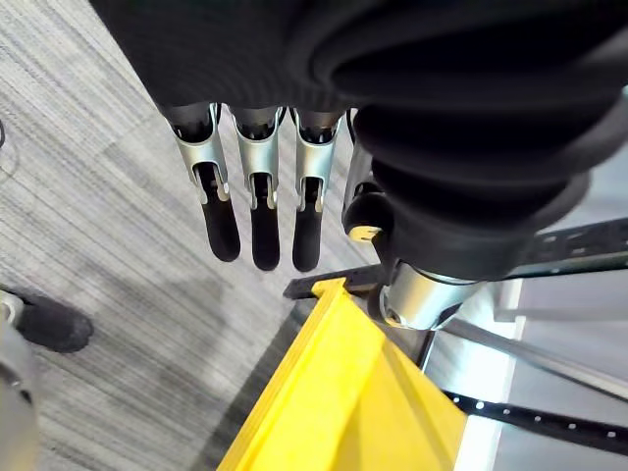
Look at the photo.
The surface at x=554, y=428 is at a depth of 59 centimetres.
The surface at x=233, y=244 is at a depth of 14 centimetres.
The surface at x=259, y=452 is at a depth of 39 centimetres.
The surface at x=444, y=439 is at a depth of 60 centimetres.
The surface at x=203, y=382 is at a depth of 58 centimetres.
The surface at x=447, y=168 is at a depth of 6 centimetres.
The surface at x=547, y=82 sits 5 centimetres from the camera.
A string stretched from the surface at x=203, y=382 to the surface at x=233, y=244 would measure 55 centimetres.
